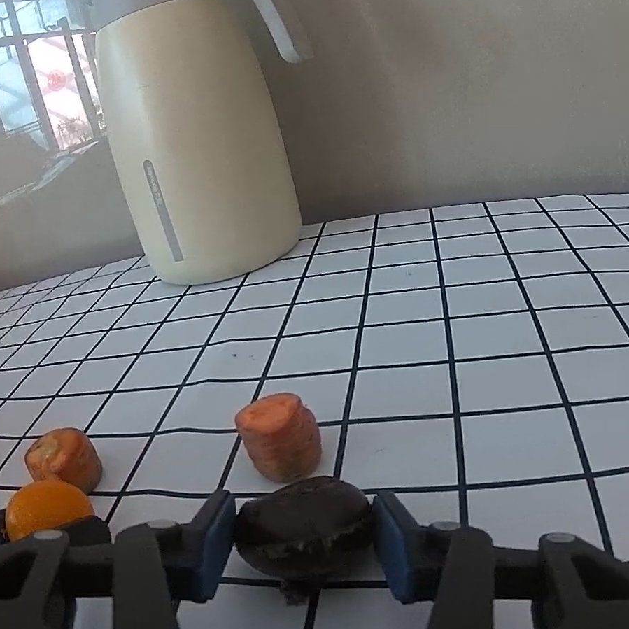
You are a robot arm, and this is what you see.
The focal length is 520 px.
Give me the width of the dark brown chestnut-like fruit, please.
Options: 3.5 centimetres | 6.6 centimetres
3.5 centimetres
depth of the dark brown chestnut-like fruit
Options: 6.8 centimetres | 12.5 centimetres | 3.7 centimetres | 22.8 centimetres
12.5 centimetres
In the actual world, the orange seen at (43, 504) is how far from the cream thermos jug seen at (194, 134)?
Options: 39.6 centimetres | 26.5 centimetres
26.5 centimetres
